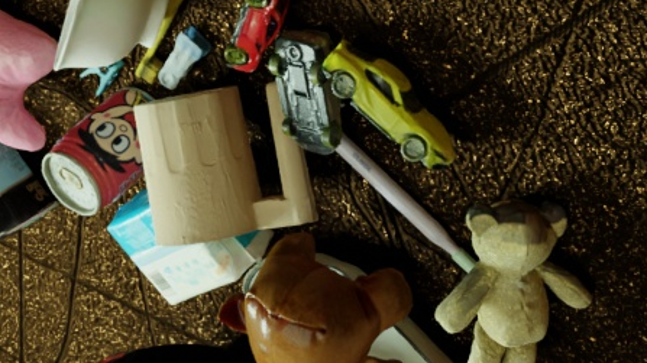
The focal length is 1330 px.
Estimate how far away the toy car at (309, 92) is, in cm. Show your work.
Opposite edges: (299, 30), (316, 153)
Physical size: about 8.5 cm
Size in the image = sqrt((316 - 299)^2 + (153 - 30)^2) = 124 px
Depth = focal length * physical size / size in the image = 1330 * 8.5 / 124 = 91.2 cm
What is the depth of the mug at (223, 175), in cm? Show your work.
Opposite edges: (144, 180), (304, 153)
Physical size: about 11.7 cm
Size in the image = sqrt((304 - 144)^2 + (180 - 153)^2) = 162 px
Depth = focal length * physical size / size in the image = 1330 * 11.7 / 162 = 96.1 cm
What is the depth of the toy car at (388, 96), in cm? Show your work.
Opposite edges: (332, 49), (454, 160)
Physical size: about 10.6 cm
Size in the image = sqrt((454 - 332)^2 + (160 - 49)^2) = 165 px
Depth = focal length * physical size / size in the image = 1330 * 10.6 / 165 = 85.4 cm
